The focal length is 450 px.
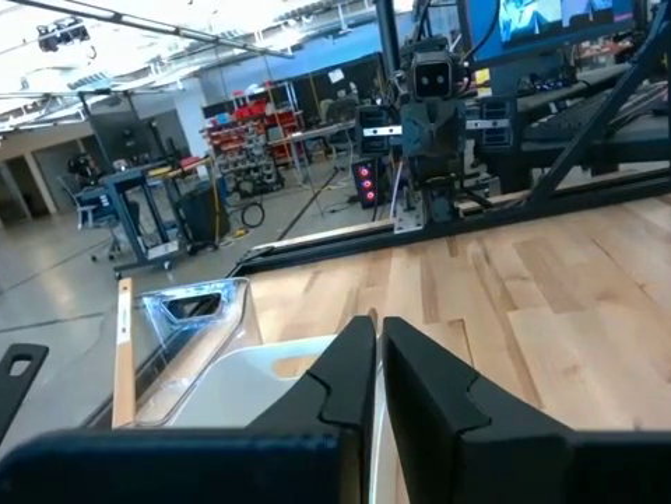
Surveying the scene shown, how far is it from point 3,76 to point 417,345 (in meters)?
4.813

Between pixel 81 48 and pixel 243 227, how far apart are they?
2.101 meters

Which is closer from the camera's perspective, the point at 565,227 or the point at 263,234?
the point at 565,227

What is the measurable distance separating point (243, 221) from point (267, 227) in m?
0.382

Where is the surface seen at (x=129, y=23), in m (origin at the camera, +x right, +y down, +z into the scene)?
(-1.681, -1.863, 3.678)

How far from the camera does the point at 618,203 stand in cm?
49.4

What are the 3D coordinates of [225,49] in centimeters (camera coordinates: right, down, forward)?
(-95.2, -175.2, 392.7)

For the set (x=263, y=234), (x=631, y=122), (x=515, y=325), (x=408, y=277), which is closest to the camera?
(x=515, y=325)

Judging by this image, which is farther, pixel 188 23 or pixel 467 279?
pixel 188 23

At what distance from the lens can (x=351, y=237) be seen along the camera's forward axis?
603 millimetres

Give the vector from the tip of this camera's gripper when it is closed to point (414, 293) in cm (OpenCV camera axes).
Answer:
(6.6, 2.0, 32.9)

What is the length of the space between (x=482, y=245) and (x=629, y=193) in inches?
7.05

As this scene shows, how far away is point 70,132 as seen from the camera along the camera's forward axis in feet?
13.187

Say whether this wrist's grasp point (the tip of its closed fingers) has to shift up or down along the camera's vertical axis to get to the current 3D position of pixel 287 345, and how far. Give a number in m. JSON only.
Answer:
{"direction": "down", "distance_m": 0.054}

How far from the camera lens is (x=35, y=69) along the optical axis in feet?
12.329

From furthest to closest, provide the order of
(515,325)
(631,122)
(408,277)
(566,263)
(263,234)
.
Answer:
(263,234), (631,122), (408,277), (566,263), (515,325)

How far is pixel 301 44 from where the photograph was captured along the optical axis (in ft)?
12.747

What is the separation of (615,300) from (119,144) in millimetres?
4146

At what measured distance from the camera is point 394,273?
0.484m

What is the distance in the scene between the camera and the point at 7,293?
3.457 metres

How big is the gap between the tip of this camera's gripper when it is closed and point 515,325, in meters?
0.281

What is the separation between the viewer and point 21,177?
13.381 ft

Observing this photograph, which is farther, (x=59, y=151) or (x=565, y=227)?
(x=59, y=151)

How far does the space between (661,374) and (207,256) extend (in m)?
3.023

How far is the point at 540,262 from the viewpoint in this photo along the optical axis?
42.7 centimetres

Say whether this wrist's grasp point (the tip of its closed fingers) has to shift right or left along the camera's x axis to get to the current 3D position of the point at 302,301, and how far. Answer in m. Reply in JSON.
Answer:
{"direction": "left", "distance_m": 0.045}

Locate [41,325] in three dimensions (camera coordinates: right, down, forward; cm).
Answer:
(-178.4, 44.5, 272.2)
